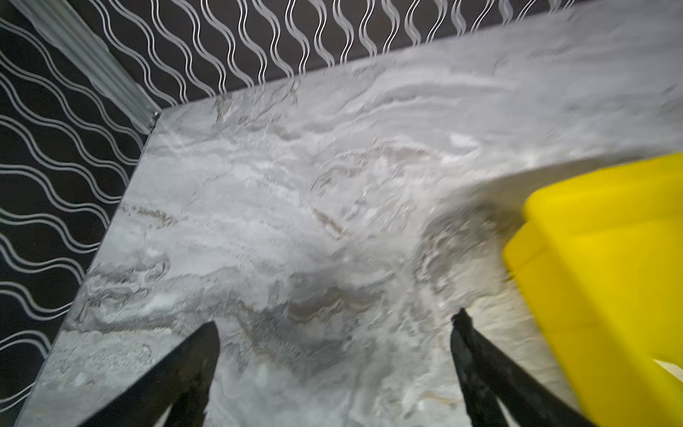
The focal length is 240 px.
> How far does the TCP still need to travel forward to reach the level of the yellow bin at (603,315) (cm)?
about 2.1 cm
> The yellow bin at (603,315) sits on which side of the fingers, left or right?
right
